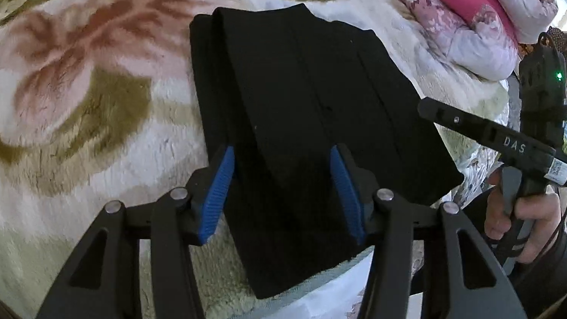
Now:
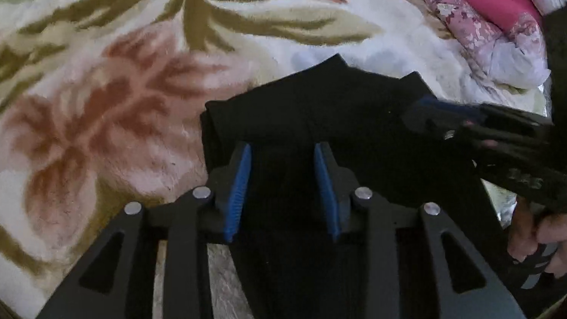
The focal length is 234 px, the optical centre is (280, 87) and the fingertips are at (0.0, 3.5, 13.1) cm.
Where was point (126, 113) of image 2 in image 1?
[127, 21]
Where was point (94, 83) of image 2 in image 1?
[99, 3]
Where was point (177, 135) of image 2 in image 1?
[167, 39]
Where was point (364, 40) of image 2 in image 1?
[329, 2]
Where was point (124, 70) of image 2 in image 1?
out of view
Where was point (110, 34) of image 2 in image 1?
out of view
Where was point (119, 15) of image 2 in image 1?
out of view
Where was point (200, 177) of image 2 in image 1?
[182, 66]
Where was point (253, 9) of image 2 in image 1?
out of view
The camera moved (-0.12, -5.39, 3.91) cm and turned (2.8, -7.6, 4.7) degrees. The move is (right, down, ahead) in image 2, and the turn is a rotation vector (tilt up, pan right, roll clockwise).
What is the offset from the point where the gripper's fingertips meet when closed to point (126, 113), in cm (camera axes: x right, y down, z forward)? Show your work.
Match in image 1: (127, 21)
Lens distortion: too large to triangulate
Depth ≈ 13.3 cm
Right of the camera ≈ -10.5 cm
Down from the camera ≈ 1.8 cm
Offset = (right, down, depth) − fingertips = (-10.5, 1.8, 13.3) − (0.0, 3.5, 13.1) = (-10.5, -1.7, 0.2) cm
Is that point where the fingertips would close? no
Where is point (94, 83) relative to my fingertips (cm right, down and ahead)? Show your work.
Match in image 1: (99, 3)
Lens distortion: too large to triangulate
Depth ≈ 14.7 cm
Right of the camera ≈ -15.2 cm
Down from the camera ≈ -0.3 cm
Offset = (right, down, depth) − fingertips = (-15.2, -0.3, 14.7) − (0.0, 3.5, 13.1) = (-15.2, -3.8, 1.6) cm
Is that point where the fingertips would close? no
